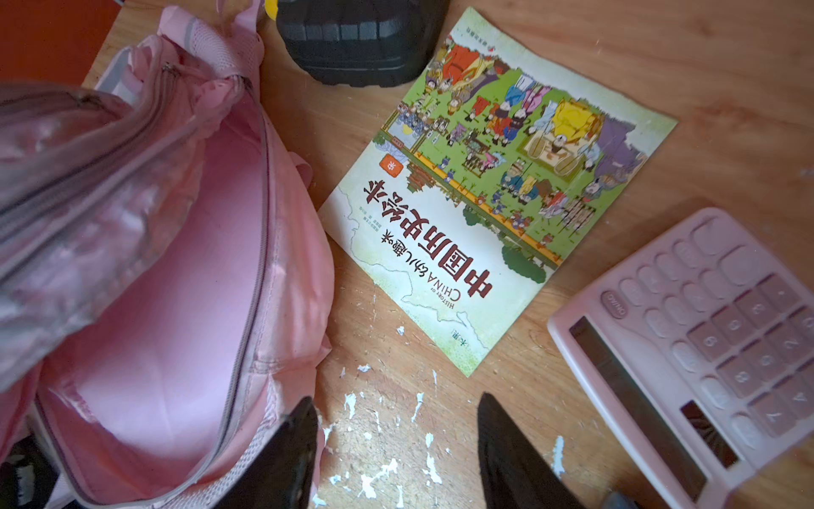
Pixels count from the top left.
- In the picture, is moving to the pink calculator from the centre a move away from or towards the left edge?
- away from
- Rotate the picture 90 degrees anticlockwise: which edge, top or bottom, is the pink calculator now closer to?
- top
